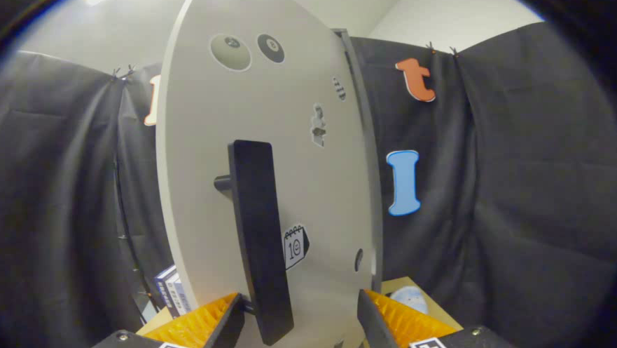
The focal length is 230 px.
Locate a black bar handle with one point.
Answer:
[261,240]

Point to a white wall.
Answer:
(450, 8)

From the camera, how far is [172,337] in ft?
0.214

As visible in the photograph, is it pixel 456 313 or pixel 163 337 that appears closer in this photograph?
pixel 163 337

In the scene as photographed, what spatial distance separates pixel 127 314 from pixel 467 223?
1769 millimetres

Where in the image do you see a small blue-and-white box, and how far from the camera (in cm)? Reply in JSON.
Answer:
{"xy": [169, 290], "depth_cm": 55.3}

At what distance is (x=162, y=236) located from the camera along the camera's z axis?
82.6 centimetres

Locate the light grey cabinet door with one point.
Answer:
(292, 170)

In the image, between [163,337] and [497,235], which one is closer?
[163,337]

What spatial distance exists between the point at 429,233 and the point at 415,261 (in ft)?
0.542

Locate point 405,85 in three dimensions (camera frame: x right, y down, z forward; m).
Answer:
(0.428, -0.472, 0.900)

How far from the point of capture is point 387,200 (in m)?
0.907

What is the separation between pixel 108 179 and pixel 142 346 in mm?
1120

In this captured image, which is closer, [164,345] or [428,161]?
[164,345]

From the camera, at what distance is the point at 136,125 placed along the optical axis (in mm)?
827

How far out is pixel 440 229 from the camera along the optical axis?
2.960 feet

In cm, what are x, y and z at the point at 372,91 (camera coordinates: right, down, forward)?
(26.9, -41.1, 90.1)

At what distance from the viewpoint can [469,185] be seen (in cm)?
89.5

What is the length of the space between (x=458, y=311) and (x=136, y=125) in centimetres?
199.6

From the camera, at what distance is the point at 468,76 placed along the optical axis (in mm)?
858

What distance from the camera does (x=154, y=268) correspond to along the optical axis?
80.6 cm
